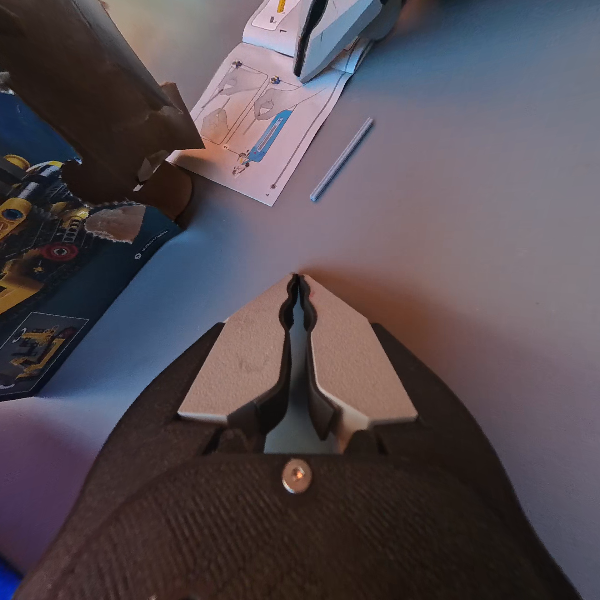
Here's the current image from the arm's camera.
Question: camera distance: the surface at (x=14, y=260) less than the surface at (x=236, y=111)? Yes or no?
Answer: Yes

Question: From the camera's viewpoint, is the surface at (x=349, y=135) closer in than the surface at (x=106, y=32)? Yes or no?
Answer: No

Question: Give the 3D distance separating the surface at (x=14, y=260) and the surface at (x=73, y=465).
Answer: 0.118 metres

Question: Estimate the distance that separates the surface at (x=106, y=32) and the surface at (x=182, y=65).
Answer: 0.149 metres

